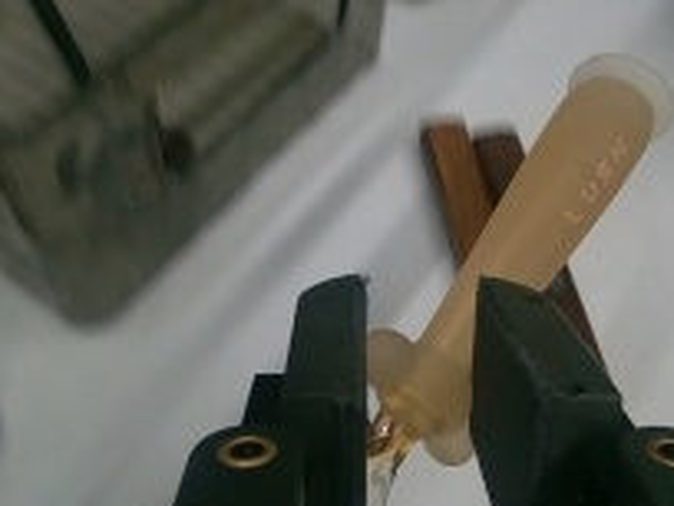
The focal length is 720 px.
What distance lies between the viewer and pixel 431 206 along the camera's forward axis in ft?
0.764

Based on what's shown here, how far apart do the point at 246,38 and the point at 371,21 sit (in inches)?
2.88

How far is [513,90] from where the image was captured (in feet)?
0.874

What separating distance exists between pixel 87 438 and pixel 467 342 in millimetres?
124

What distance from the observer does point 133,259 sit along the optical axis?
0.641 ft

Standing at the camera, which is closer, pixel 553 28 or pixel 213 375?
pixel 213 375

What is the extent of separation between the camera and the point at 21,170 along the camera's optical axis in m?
0.145

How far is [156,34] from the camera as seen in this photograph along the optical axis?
15.8 centimetres

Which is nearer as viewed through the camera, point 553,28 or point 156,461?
point 156,461

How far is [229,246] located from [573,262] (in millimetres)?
107

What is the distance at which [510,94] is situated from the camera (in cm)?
26.5

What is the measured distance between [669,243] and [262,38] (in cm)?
14.3

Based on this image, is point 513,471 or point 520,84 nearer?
point 513,471

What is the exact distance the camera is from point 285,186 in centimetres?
23.3

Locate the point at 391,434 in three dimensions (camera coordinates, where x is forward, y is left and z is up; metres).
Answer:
(0.094, -0.007, -0.024)

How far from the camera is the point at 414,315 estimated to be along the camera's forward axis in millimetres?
209

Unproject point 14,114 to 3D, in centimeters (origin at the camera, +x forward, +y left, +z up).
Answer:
(24.4, 10.7, 4.6)
